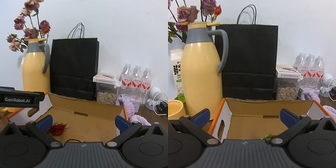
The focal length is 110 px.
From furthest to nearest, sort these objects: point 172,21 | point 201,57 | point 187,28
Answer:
point 172,21 → point 187,28 → point 201,57

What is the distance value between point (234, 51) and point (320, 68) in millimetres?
467

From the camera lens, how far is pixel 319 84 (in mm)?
553

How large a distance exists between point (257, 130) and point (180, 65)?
1.017ft

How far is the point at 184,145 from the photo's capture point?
0.047 meters

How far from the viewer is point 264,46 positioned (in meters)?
0.409

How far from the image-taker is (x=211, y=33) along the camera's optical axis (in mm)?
276

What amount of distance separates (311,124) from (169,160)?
0.108 meters

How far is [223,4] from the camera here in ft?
1.410

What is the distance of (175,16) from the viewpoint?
1.373ft

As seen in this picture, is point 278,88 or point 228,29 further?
point 278,88

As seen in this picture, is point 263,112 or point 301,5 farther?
point 301,5

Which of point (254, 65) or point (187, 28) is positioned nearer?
point (187, 28)

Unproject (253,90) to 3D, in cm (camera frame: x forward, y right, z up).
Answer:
(46.8, 0.8, -2.7)

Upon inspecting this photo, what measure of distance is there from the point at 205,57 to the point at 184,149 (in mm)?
278

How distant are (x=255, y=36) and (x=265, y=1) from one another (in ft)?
0.785

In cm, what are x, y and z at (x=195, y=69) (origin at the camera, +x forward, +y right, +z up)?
(27.3, -15.5, 4.0)

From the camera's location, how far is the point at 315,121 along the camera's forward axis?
0.087m

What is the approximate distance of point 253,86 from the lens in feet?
1.526

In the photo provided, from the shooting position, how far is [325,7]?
0.431 metres

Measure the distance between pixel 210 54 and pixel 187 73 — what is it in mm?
89

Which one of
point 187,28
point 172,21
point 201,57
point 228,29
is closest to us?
point 201,57

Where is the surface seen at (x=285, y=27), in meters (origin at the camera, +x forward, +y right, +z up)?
(0.485, 0.171, 0.284)
